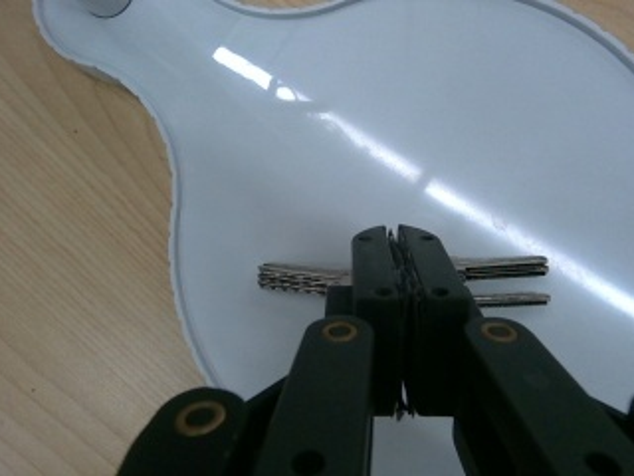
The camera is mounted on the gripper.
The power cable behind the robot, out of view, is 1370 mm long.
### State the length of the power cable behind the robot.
The power cable is 1370 mm long.

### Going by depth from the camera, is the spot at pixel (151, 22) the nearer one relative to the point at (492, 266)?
No

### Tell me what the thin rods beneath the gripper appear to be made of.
Metal

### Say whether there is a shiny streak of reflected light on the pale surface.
Yes, there is.

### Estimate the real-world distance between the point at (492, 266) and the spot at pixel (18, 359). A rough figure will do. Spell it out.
Eighteen centimetres

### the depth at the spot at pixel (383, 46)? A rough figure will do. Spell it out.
Fourteen centimetres

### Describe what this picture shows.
A black two-fingered gripper is held over a small bunch of thin metal rods, some with twisted ends, on a glossy white curved-edged surface resting on a wooden table.

